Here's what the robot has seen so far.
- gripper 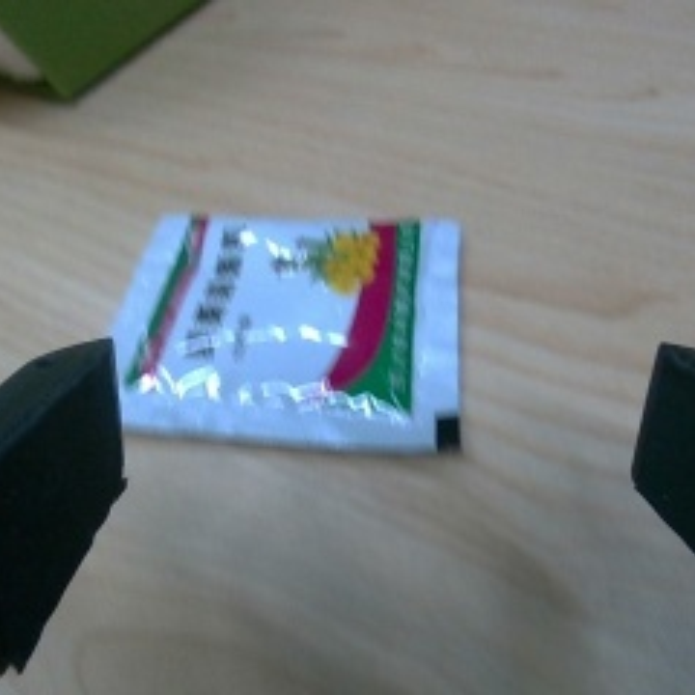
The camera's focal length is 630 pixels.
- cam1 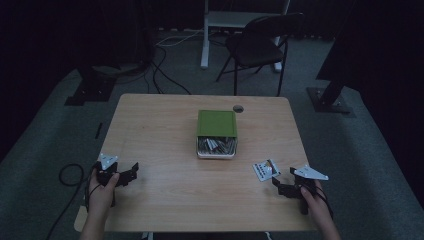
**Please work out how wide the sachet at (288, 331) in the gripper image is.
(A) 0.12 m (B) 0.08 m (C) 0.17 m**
B

